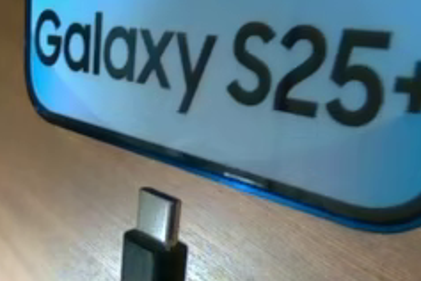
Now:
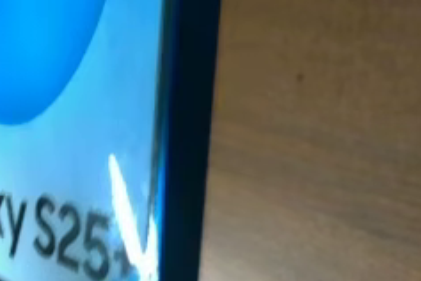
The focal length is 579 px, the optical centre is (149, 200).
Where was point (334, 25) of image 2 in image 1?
out of view
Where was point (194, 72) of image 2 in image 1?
moved
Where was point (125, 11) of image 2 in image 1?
out of view
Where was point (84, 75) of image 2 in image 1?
out of view
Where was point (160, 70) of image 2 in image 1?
moved
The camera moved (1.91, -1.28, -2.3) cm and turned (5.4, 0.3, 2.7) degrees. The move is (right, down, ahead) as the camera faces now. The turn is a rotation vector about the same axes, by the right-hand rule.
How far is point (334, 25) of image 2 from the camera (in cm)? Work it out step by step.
In image 1: out of view, so can't triangulate
Depth by eye ≈ 33.7 cm
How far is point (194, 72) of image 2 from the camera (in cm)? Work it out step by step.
In image 1: it moved, so can't triangulate
Depth by eye ≈ 6.6 cm
